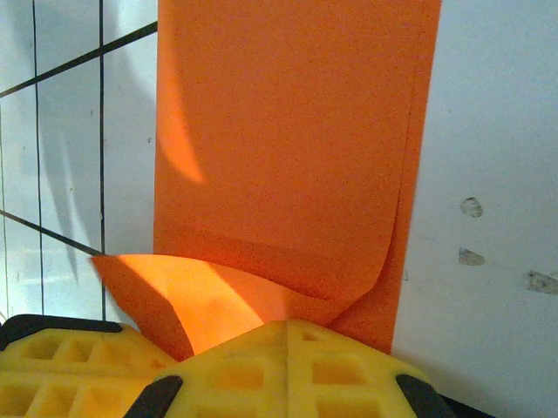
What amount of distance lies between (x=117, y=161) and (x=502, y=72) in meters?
0.150

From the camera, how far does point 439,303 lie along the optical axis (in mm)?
70

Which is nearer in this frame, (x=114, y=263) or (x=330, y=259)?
(x=330, y=259)

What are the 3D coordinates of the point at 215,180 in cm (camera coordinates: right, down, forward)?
(-2.0, -1.0, 11.2)

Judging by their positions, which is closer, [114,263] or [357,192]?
[357,192]

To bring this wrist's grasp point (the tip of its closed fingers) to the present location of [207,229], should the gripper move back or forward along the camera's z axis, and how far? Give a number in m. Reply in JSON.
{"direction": "forward", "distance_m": 0.024}

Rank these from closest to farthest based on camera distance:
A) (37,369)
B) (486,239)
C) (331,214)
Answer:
1. (486,239)
2. (331,214)
3. (37,369)

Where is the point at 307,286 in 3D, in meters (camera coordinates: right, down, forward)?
(0.008, 0.020, 0.091)

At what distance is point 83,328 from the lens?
5.06 inches

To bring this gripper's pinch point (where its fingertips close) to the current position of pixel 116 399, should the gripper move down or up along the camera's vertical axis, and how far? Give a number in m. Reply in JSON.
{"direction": "down", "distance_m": 0.023}

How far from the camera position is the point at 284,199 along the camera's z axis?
95 millimetres

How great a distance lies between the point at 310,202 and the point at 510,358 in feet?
0.172

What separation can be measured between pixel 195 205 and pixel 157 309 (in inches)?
2.04

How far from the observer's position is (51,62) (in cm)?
20.5

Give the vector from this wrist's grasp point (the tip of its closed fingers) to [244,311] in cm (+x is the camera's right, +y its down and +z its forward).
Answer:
(-1.2, -0.4, 1.2)

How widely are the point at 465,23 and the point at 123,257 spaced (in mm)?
151

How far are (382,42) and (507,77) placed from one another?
0.087 ft

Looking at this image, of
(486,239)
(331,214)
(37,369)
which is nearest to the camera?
(486,239)

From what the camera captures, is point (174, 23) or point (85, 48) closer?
point (174, 23)

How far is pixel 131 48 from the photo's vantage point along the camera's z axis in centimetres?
14.4

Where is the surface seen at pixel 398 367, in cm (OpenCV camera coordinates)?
(2.3, 3.0, 6.5)

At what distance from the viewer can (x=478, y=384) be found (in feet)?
0.218

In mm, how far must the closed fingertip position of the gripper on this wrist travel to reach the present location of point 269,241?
27

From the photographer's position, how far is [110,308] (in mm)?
171

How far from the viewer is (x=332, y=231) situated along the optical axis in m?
0.085

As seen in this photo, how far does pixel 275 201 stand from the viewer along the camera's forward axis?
0.097m

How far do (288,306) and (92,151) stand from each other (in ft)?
0.453
